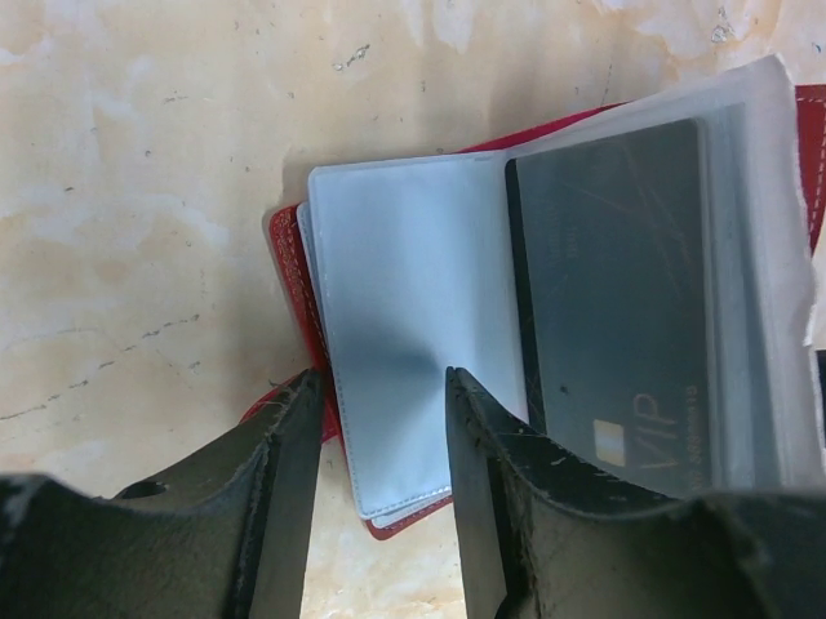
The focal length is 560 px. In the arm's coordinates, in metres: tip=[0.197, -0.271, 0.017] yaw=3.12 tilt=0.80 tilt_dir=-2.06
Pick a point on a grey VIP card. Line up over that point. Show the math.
Grey VIP card: at (605, 194)
Where the gripper would land: (373, 377)
Offset right in the picture ≈ 0.045 m
Offset up in the picture ≈ 0.049 m
Picture right, in the arm's axes = (cos(yaw), sin(yaw)) = (cos(3.12), sin(3.12)) = (-1.000, 0.022)
Picture up, in the arm's axes = (-sin(yaw), cos(yaw)) = (-0.022, -1.000)
Move = offset right × picture right + offset up × picture up = 0.045 × (-1.000, 0.022) + 0.049 × (-0.022, -1.000) = (-0.046, -0.048) m
Goal = tip + move = (0.197, -0.271) + (-0.046, -0.048) = (0.151, -0.319) m
Length of the move = √((-0.046)² + (-0.048)²) = 0.066 m
Lined up to begin with (within 0.02 m)? 0.066 ≥ 0.02, so no
